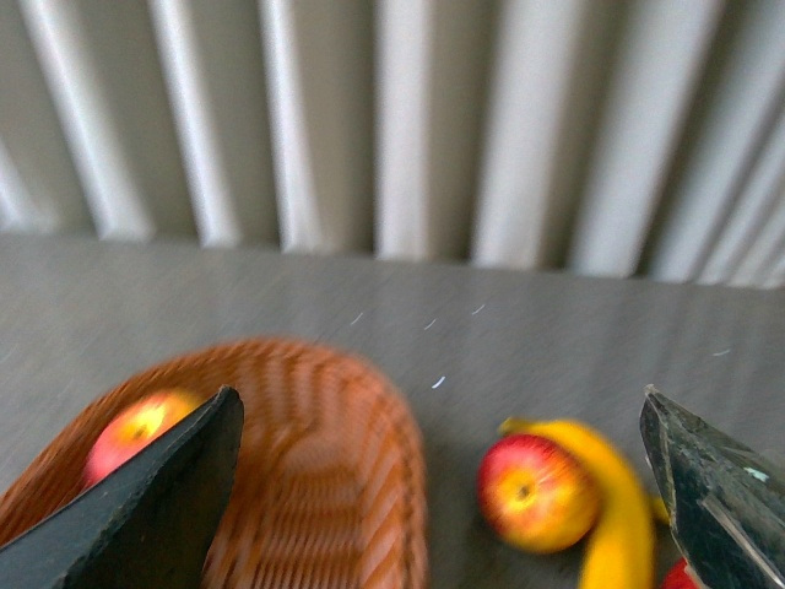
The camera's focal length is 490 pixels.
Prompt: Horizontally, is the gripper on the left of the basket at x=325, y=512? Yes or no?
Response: no

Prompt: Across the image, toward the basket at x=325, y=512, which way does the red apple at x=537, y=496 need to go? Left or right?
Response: left

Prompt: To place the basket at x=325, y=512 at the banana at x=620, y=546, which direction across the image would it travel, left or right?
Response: right

